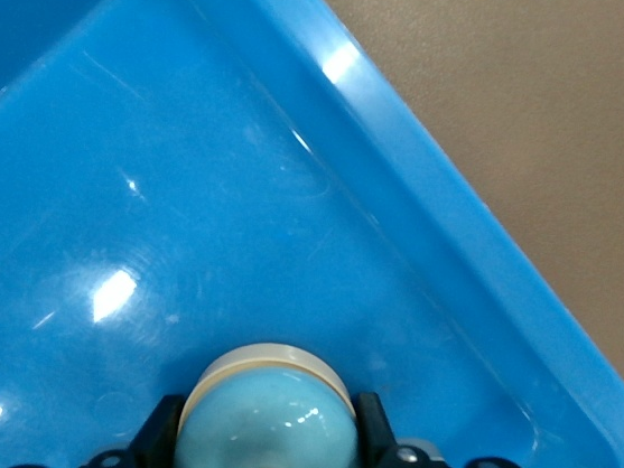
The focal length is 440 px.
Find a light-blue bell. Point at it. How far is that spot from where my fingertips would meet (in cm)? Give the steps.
Where the fingertips would meet: at (269, 411), depth: about 16.4 cm
Light-blue bell: at (268, 431), depth: about 11.6 cm
Ahead = object depth - fingertip depth = 11.6 - 16.4 = -4.8 cm
Right of the fingertips: about 0.3 cm
Down from the fingertips: about -1.2 cm
Total distance = sqrt(ahead^2 + right^2 + down^2) = sqrt((-4.8)^2 + 0.3^2 + (-1.2)^2) = 5.0 cm
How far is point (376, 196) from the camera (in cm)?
13.8
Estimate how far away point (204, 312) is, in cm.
15.4
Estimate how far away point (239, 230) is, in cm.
15.1
